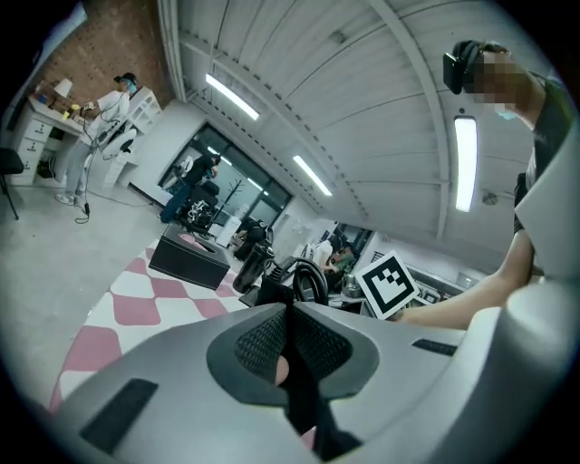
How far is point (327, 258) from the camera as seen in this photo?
186.7cm

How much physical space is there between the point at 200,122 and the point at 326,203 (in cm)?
441.2

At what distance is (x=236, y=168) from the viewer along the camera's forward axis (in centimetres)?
369.2

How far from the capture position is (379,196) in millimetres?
2529

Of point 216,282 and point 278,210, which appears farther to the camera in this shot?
point 278,210

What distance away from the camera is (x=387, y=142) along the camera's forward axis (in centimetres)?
144.4

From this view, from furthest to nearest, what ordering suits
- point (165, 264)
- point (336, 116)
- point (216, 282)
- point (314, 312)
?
point (336, 116), point (216, 282), point (165, 264), point (314, 312)

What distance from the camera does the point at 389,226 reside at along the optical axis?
10.413ft

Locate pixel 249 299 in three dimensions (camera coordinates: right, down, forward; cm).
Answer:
(-13.1, 22.3, 43.3)

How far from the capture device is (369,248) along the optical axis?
4.31 metres

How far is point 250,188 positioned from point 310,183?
71.48 inches

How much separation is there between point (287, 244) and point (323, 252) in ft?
8.16

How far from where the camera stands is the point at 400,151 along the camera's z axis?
1.42 m

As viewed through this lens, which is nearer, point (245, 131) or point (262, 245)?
point (262, 245)

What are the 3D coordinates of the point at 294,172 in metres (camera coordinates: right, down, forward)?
(0.171, -1.830, 3.874)

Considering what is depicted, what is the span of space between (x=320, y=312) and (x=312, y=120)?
267.6 cm

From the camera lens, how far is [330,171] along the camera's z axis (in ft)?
8.73

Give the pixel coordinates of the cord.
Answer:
(311, 279)
